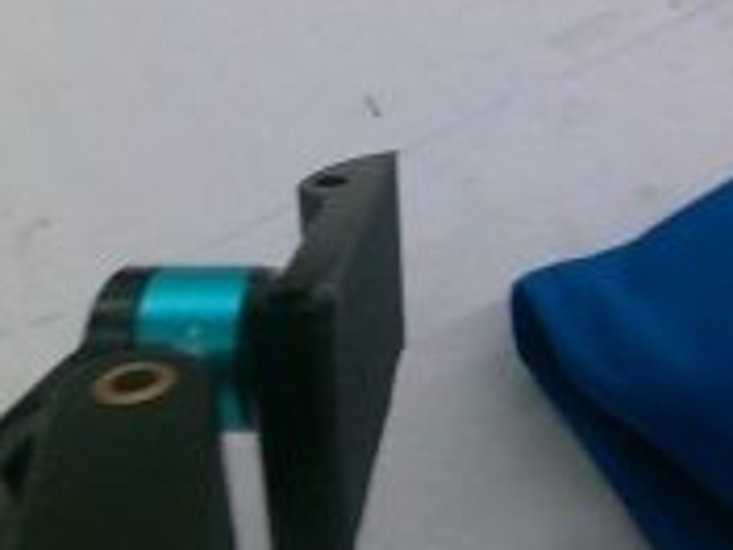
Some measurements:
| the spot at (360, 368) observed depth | 85 millimetres |
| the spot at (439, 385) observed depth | 140 millimetres |
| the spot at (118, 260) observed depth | 158 millimetres |
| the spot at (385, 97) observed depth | 170 millimetres |
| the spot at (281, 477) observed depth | 81 millimetres |
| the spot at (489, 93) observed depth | 168 millimetres |
